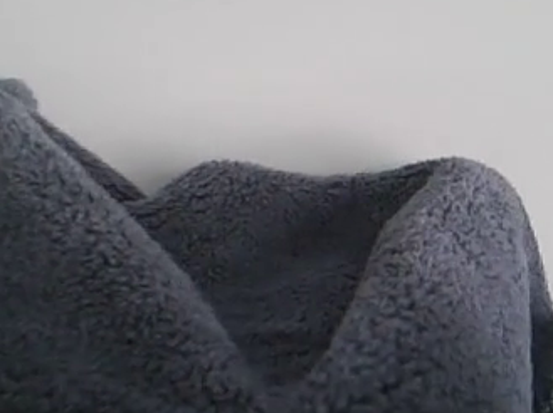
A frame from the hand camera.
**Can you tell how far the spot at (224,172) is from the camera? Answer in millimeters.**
204 mm

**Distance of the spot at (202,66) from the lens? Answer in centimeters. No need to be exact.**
25 cm

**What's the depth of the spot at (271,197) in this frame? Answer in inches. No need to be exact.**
8 in

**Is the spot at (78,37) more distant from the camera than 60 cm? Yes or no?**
No

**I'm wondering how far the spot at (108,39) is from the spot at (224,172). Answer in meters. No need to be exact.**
0.07 m

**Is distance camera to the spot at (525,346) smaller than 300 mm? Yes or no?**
Yes

